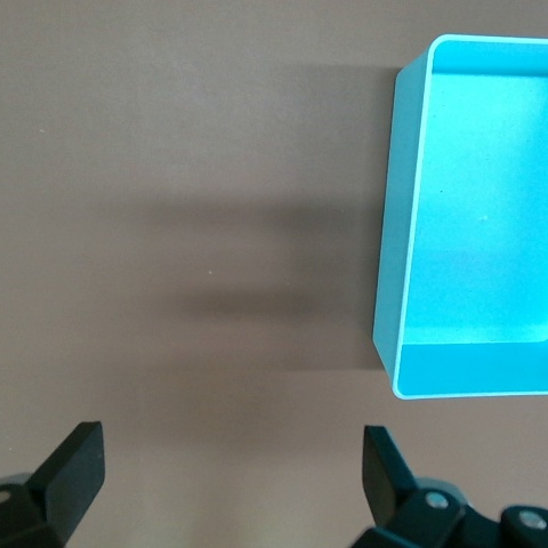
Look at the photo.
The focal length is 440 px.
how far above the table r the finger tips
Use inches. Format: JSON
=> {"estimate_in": 12.8}
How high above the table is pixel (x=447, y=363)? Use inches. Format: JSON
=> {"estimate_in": 1.7}
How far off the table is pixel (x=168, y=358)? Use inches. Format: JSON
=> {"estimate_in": 0.0}
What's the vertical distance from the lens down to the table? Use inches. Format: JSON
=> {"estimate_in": 18.4}
